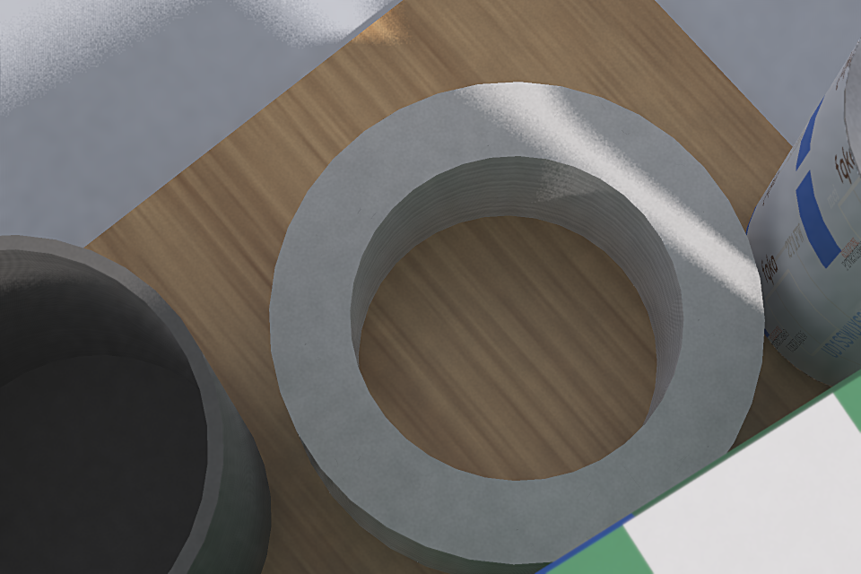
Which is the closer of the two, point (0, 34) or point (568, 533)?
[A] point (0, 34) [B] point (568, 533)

[B] point (568, 533)

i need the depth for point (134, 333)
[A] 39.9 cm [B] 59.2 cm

[A] 39.9 cm

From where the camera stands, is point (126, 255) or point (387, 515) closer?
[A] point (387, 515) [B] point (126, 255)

[A] point (387, 515)

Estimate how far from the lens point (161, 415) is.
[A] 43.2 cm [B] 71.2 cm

[A] 43.2 cm

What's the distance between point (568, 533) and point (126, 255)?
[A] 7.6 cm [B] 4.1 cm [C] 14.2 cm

[C] 14.2 cm

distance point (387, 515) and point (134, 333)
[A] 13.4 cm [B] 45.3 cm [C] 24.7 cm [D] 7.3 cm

[D] 7.3 cm

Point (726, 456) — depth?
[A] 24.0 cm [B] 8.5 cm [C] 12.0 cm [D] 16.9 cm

[A] 24.0 cm

